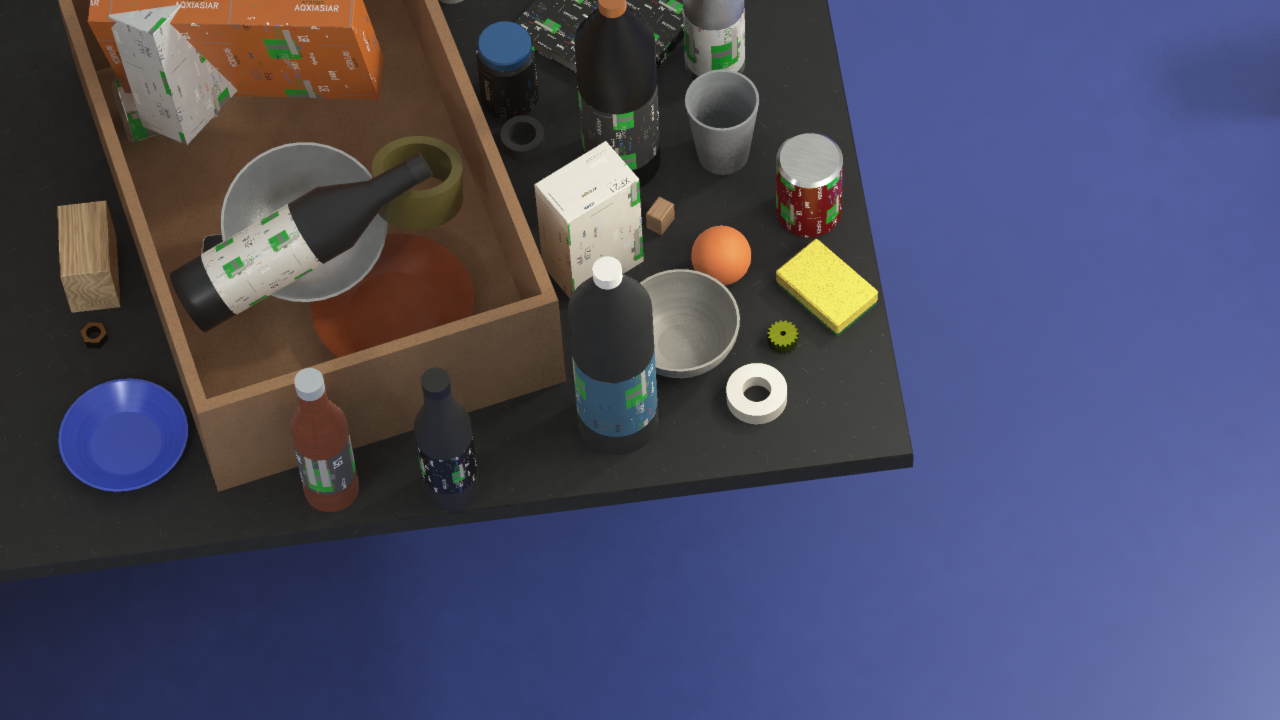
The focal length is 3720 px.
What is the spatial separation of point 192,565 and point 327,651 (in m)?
0.22

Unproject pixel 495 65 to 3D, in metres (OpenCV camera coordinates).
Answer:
(-0.163, -0.332, 4.191)

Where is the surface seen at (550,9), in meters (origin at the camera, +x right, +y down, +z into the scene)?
(-0.104, -0.409, 4.336)

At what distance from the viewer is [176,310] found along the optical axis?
4161mm

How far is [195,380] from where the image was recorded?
3919 mm

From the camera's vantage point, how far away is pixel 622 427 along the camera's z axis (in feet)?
13.13

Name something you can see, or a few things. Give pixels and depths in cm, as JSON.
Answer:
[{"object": "sponge", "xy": [826, 287], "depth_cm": 412.3}, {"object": "plate", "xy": [396, 297], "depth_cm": 415.6}]

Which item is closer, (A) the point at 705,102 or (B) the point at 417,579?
(A) the point at 705,102

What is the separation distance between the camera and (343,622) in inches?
190.12

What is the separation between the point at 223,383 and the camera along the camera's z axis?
4111 millimetres

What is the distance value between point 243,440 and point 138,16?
1.572 ft

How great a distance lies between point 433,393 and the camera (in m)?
3.83

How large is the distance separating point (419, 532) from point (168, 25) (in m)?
1.06

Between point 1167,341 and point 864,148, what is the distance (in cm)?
51.1

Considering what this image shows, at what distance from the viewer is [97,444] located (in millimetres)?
4075

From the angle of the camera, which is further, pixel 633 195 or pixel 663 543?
pixel 663 543

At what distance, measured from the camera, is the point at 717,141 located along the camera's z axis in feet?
13.65
